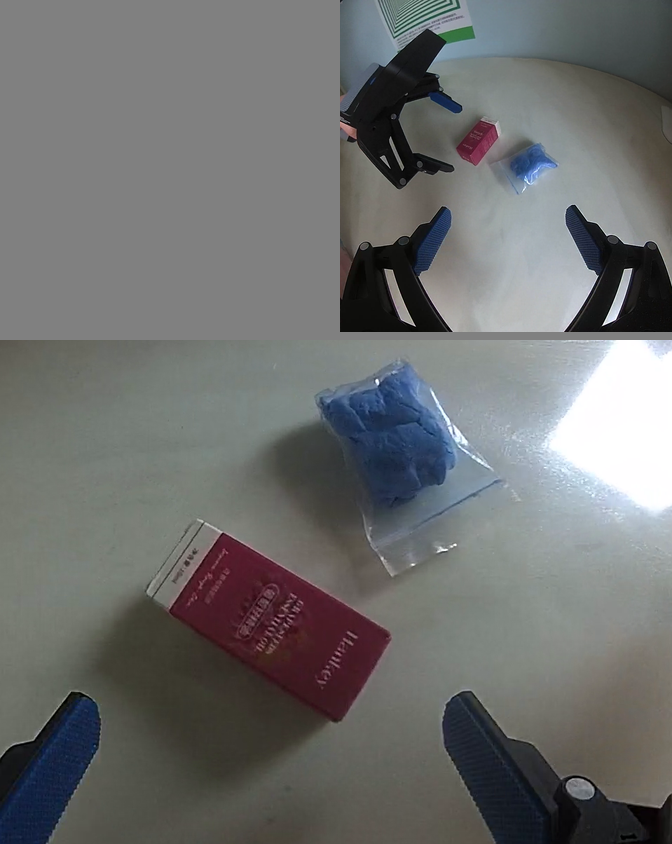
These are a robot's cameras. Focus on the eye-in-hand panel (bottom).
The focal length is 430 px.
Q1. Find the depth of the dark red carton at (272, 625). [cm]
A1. 11.2 cm

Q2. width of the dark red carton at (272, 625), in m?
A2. 0.027 m

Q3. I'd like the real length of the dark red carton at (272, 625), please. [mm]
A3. 63 mm

